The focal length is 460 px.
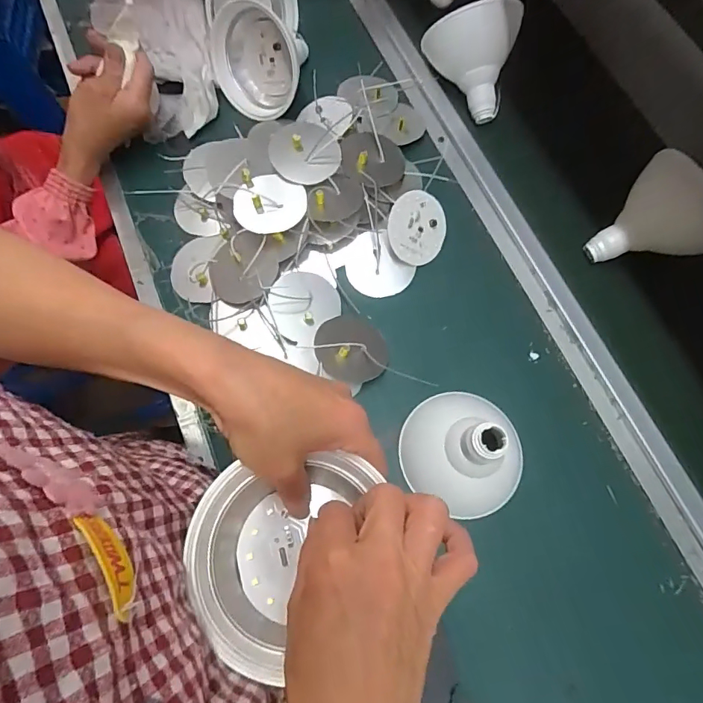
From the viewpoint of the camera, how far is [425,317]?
0.483m

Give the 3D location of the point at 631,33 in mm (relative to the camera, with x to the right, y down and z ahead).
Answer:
(366, -415, 602)

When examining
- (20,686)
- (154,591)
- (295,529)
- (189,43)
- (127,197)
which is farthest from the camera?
(189,43)

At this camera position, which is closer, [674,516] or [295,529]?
[295,529]

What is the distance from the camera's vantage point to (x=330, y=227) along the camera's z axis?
0.469m

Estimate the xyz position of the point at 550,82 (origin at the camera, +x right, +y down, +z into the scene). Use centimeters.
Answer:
(24.5, -33.1, 56.7)

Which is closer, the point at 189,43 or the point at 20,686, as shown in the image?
the point at 20,686

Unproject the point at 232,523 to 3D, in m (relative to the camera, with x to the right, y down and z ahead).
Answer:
(-0.070, 0.101, 0.270)

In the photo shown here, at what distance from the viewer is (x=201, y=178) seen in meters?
0.508

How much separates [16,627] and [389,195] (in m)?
0.479

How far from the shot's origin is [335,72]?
0.575m

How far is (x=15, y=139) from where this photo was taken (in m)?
0.734

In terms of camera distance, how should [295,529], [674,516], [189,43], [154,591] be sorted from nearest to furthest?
[154,591], [295,529], [674,516], [189,43]

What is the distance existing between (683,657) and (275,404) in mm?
434

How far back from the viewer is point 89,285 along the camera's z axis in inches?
9.19

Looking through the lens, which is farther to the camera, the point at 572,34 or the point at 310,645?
the point at 572,34

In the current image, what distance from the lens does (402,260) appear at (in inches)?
19.09

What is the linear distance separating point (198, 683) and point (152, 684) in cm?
2.6

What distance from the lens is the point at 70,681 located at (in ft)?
0.400

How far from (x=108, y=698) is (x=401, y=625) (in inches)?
4.40

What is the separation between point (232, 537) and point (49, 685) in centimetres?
15.4

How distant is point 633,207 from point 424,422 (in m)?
0.314

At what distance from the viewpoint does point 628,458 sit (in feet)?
1.439
